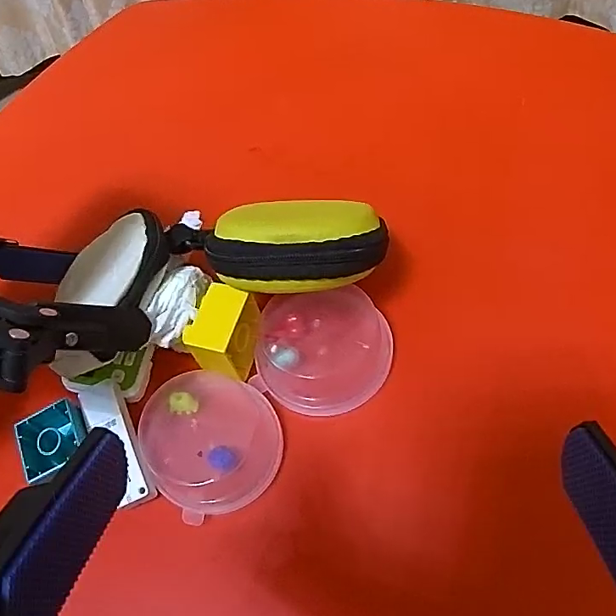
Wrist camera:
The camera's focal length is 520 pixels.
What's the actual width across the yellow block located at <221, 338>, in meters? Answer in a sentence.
To fit around the yellow block located at <221, 338>, the fingers should spread 0.028 meters.
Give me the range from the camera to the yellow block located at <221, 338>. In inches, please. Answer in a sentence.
Looking through the camera, the yellow block located at <221, 338> is about 8.1 inches away.
